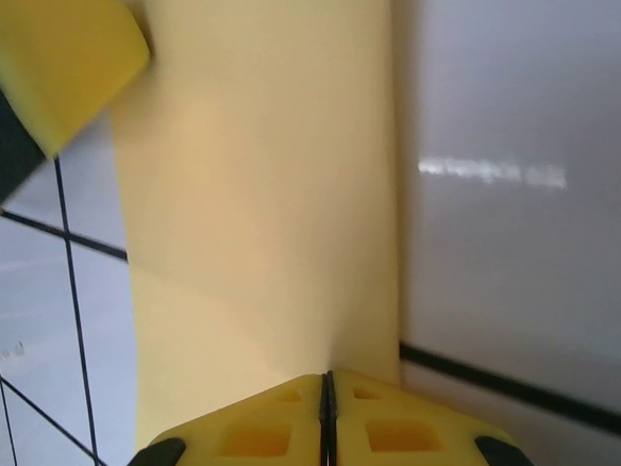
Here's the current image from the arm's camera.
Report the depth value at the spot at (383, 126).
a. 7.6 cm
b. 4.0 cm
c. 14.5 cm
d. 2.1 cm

a

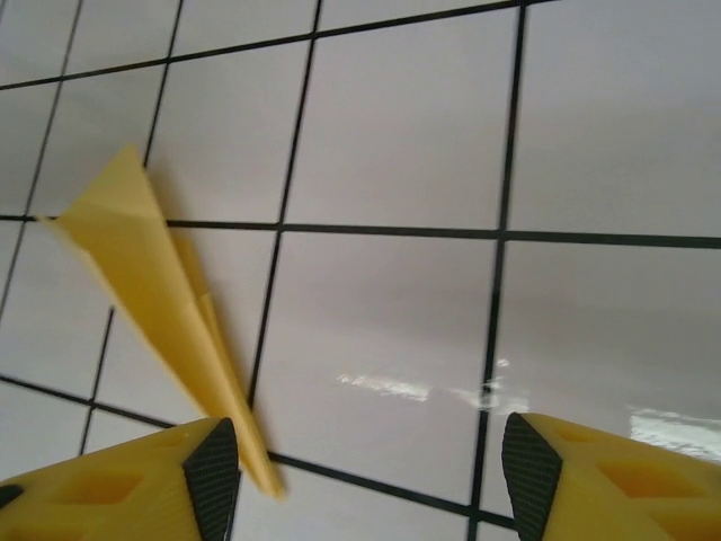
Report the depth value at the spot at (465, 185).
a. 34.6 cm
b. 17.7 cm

b

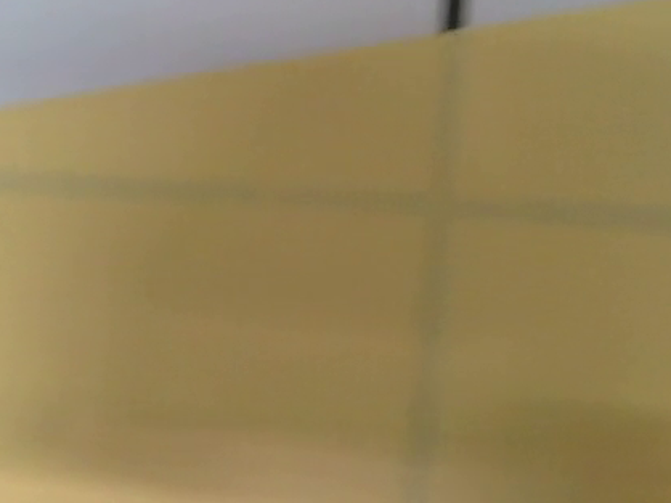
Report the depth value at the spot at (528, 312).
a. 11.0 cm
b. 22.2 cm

a

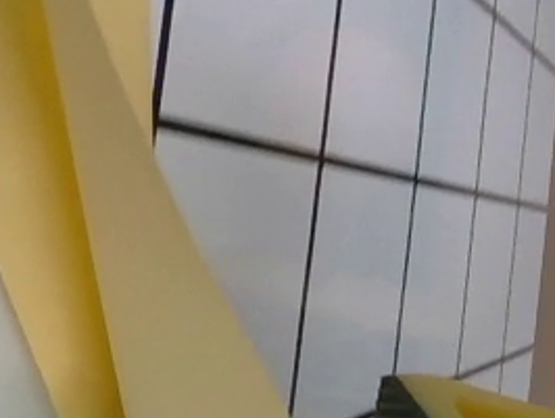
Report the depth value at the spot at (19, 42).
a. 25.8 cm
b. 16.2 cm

b

